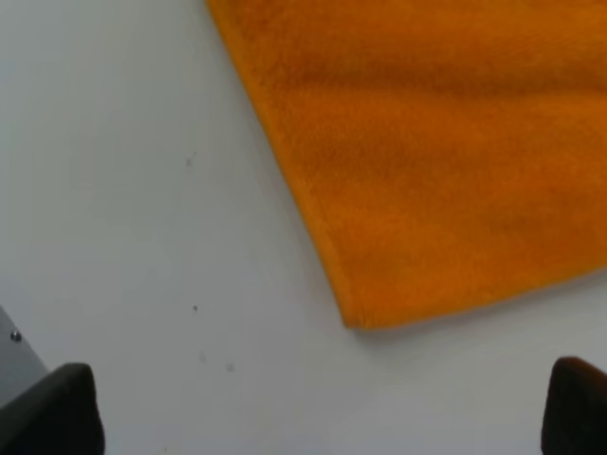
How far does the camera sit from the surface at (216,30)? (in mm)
193
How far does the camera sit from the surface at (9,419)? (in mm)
91
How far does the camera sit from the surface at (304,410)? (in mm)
220
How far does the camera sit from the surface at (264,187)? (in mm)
206
